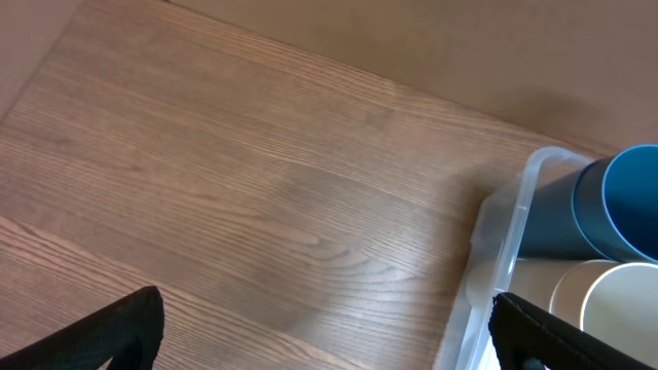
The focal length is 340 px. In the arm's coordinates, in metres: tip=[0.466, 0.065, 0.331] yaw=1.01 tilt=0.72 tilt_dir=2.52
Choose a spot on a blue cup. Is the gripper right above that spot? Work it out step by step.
Blue cup: pixel (615, 198)
Spot straight below the gripper: (314, 282)
Offset right in the picture ≈ 0.277 m
Offset up in the picture ≈ 0.078 m
Picture right, in the arm's axes = (cos(yaw), sin(yaw)) = (cos(1.01), sin(1.01)) = (0.532, 0.847)
Picture up, in the arm's axes = (-sin(yaw), cos(yaw)) = (-0.847, 0.532)
Move = offset right × picture right + offset up × picture up = 0.277 × (0.532, 0.847) + 0.078 × (-0.847, 0.532) = (0.081, 0.276) m
New position = tip + move = (0.466, 0.065) + (0.081, 0.276) = (0.547, 0.341) m
Length of the move = √(0.081² + 0.276²) = 0.288 m
Lined up (within 0.02 m)? 0.288 ≥ 0.02, so no
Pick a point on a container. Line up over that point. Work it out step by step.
Container: pixel (553, 162)
Spot straight below the gripper: (314, 282)
Offset right in the picture ≈ 0.235 m
Offset up in the picture ≈ 0.118 m
Picture right, in the arm's axes = (cos(yaw), sin(yaw)) = (cos(1.01), sin(1.01)) = (0.532, 0.847)
Picture up, in the arm's axes = (-sin(yaw), cos(yaw)) = (-0.847, 0.532)
Move = offset right × picture right + offset up × picture up = 0.235 × (0.532, 0.847) + 0.118 × (-0.847, 0.532) = (0.025, 0.262) m
New position = tip + move = (0.466, 0.065) + (0.025, 0.262) = (0.491, 0.327) m
Length of the move = √(0.025² + 0.262²) = 0.263 m
Lined up before the move (within 0.02 m)? 0.263 ≥ 0.02, so no
